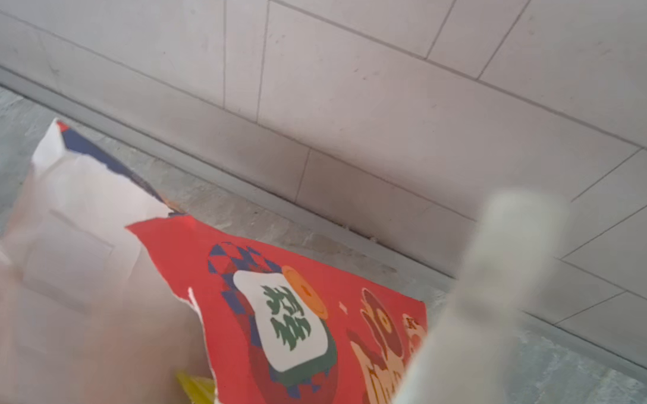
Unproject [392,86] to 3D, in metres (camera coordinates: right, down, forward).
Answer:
(0.049, -0.080, 0.335)

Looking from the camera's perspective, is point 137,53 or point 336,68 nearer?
point 336,68

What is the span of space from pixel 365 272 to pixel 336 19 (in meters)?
0.230

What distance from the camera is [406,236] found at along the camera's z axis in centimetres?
46.0

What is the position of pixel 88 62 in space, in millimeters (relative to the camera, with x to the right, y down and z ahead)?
(-266, -147, 434)

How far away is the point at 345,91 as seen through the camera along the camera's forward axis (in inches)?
13.91

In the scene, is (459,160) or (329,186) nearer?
(459,160)

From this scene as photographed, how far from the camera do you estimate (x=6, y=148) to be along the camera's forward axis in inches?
16.31

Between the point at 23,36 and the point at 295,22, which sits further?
the point at 23,36

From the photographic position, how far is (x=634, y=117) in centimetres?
29.6

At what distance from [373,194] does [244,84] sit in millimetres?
165

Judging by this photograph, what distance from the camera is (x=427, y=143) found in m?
0.365

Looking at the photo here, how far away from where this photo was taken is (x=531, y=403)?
15.89 inches

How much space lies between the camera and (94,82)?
45.5cm

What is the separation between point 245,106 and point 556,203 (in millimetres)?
282

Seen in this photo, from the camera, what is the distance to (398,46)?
0.312 meters

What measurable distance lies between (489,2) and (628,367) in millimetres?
397
